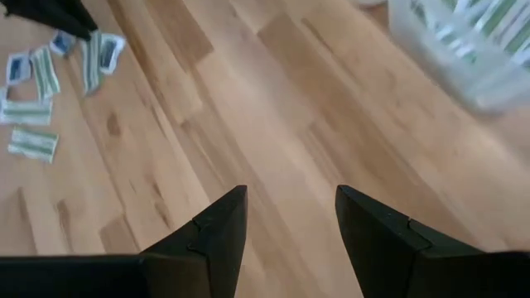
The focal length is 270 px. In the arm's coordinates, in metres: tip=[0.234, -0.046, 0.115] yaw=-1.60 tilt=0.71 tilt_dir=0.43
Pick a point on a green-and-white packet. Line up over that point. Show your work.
Green-and-white packet: pixel (34, 144)
Going straight down, the gripper lands at: (336, 208)
Gap right in the image ≈ -0.384 m
Gap up in the image ≈ 0.087 m
Image right, in the arm's axes = (cos(yaw), sin(yaw)) = (cos(-1.60), sin(-1.60)) = (-0.029, -1.000)
Image up, in the arm's axes = (-sin(yaw), cos(yaw)) = (1.000, -0.029)
Move = gap right × image right + gap up × image up = -0.384 × (-0.029, -1.000) + 0.087 × (1.000, -0.029) = (0.098, 0.381) m
Goal = tip + move = (0.234, -0.046) + (0.098, 0.381) = (0.332, 0.335) m
Distance to move = √(0.098² + 0.381²) = 0.393 m
Lined up before the move (within 0.02 m)? 0.393 ≥ 0.02, so no
